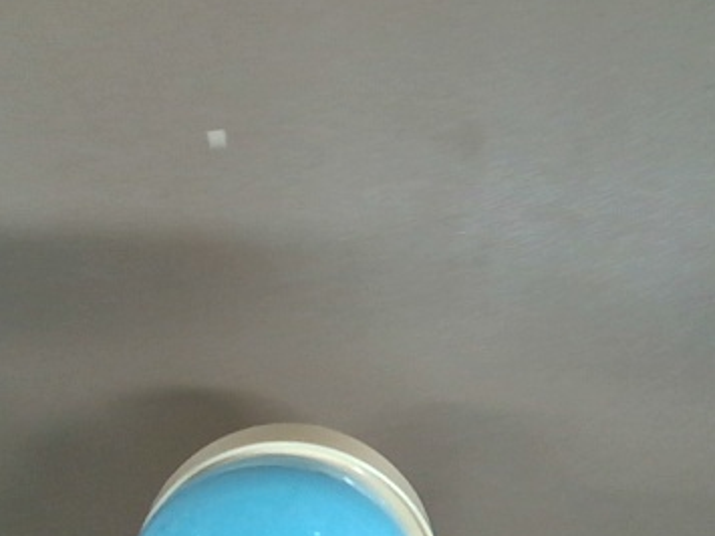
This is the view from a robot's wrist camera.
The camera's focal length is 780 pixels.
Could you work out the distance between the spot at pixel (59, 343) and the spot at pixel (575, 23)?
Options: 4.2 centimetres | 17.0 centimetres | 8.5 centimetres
17.0 centimetres
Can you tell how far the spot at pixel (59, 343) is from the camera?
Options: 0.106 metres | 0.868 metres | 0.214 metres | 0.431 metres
0.214 metres
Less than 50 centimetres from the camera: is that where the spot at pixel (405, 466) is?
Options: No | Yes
Yes
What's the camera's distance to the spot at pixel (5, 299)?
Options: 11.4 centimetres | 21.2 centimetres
21.2 centimetres
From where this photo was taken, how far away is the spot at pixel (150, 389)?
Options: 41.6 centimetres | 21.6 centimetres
21.6 centimetres
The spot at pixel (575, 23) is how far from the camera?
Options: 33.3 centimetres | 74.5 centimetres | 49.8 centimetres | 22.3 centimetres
22.3 centimetres
